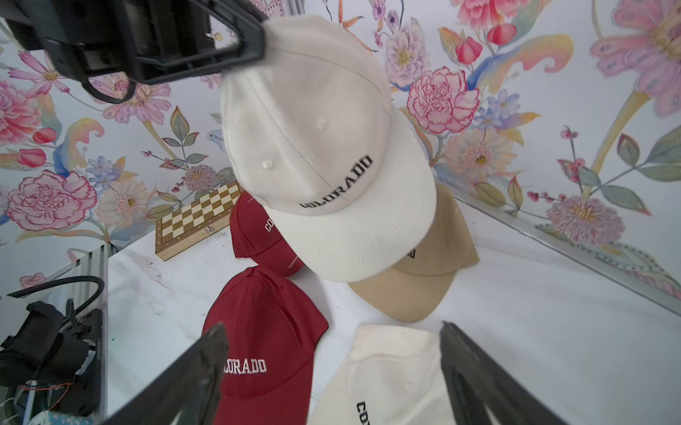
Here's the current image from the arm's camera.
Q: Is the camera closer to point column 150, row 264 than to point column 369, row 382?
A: No.
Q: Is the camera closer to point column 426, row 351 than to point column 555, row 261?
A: Yes.
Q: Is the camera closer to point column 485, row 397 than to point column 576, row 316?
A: Yes.
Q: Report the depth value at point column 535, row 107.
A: I'd estimate 369 millimeters.
